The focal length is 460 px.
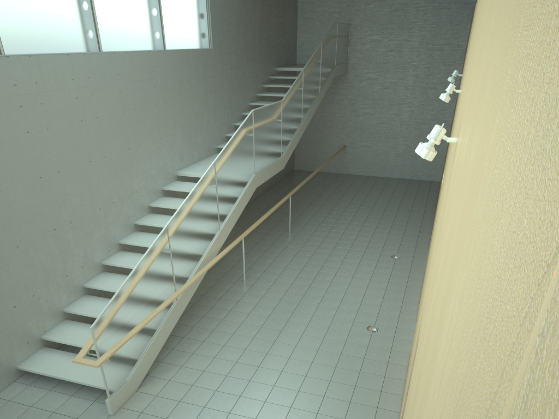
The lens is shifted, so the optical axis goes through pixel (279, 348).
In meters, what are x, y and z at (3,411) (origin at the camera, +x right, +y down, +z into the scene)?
(-3.22, 0.73, 5.41)

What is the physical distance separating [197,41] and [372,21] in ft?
21.7

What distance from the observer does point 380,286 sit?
8162 millimetres

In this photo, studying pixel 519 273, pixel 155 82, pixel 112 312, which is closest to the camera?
pixel 519 273

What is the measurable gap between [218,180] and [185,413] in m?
3.57

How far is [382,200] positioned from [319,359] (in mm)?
7819

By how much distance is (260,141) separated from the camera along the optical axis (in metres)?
8.13

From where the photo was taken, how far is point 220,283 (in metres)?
8.23

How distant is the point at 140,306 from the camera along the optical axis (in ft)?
18.1

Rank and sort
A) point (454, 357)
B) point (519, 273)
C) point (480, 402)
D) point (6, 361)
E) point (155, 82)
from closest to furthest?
point (519, 273), point (480, 402), point (454, 357), point (6, 361), point (155, 82)

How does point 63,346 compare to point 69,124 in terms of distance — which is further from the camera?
point 63,346

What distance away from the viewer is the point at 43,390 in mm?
5724

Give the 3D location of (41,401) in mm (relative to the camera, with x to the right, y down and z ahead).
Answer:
(-2849, 641, 5544)

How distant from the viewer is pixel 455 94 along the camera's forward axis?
510 inches

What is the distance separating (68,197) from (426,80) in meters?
11.1

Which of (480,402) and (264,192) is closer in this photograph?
(480,402)

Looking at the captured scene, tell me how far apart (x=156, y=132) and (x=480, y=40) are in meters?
6.94

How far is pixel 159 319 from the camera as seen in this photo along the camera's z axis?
5980 mm

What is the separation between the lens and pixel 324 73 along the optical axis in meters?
11.2

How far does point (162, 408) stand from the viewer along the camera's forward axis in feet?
17.9

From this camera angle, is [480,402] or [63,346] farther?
[63,346]

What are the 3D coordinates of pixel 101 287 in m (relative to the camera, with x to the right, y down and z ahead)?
(-2.56, -0.88, 6.67)

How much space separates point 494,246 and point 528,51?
19 centimetres
